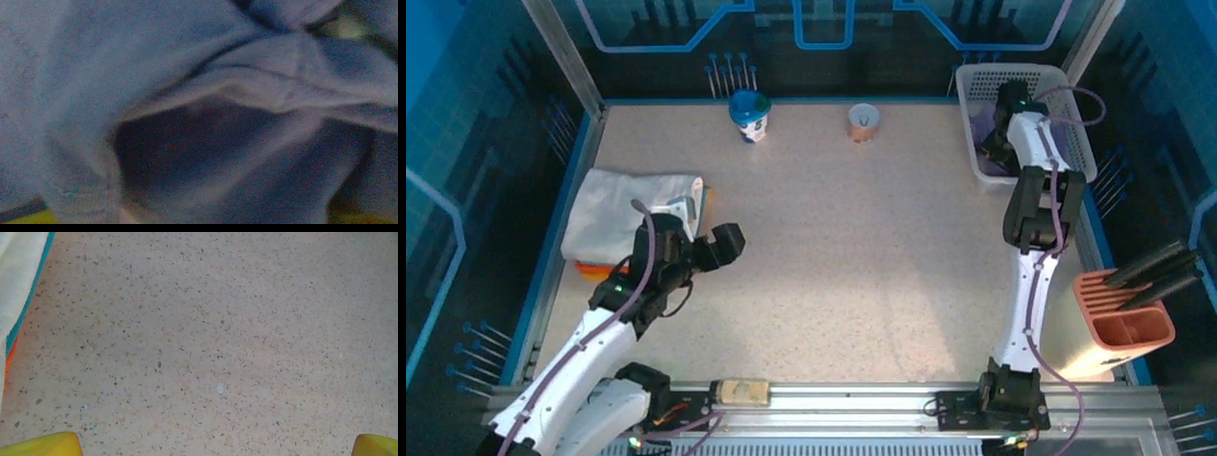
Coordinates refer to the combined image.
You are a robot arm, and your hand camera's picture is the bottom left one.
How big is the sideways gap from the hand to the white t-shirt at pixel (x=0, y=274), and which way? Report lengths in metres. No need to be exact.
left by 0.12
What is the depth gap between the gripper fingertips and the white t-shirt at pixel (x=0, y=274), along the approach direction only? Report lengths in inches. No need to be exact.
3
